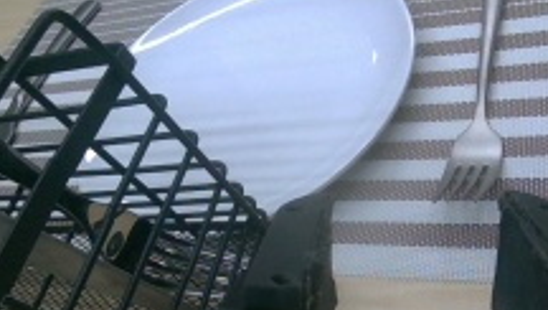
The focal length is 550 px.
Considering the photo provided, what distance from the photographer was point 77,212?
0.681 ft

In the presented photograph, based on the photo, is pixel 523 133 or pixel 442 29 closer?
pixel 523 133

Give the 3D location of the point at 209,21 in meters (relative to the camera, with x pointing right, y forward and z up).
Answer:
(-0.040, 0.380, 0.087)

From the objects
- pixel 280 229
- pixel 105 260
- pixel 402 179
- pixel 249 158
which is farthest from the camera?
pixel 249 158

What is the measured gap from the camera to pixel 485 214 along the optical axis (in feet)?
0.715

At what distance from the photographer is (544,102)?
0.785 feet

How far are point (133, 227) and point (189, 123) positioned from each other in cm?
12.9

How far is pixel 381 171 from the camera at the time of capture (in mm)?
256

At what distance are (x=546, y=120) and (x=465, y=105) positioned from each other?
0.040m

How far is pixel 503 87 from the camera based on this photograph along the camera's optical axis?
0.836ft

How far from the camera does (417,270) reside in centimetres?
21.7

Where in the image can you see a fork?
(480, 102)

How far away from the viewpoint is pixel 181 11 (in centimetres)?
38.7

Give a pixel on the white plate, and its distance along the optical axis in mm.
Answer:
(272, 54), 338 mm

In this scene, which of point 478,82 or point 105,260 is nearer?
point 105,260

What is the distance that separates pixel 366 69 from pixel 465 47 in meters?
0.053

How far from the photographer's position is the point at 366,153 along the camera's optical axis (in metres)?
0.267

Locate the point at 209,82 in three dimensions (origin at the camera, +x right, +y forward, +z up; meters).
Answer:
(-0.037, 0.347, 0.043)

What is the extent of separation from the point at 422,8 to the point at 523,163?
129 mm
